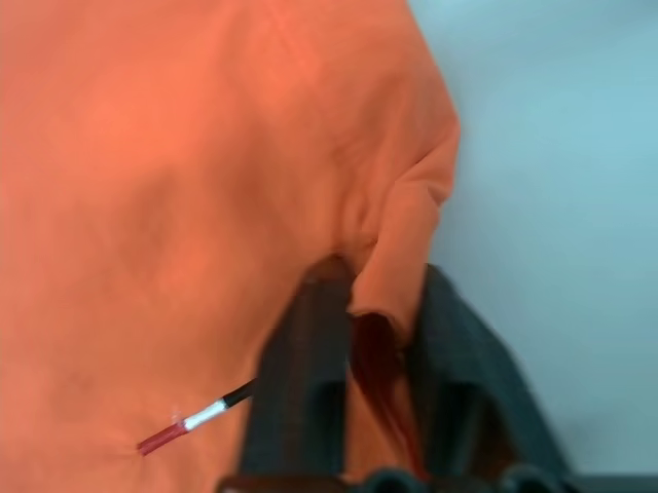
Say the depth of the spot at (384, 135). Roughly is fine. It's about 9 cm away.
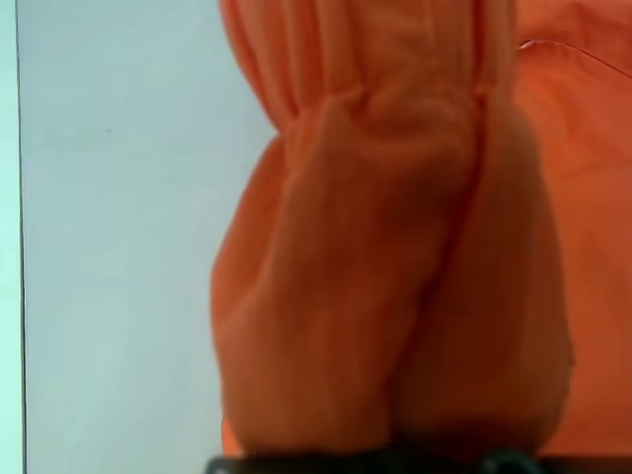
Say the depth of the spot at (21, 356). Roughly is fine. It's about 24 cm away.
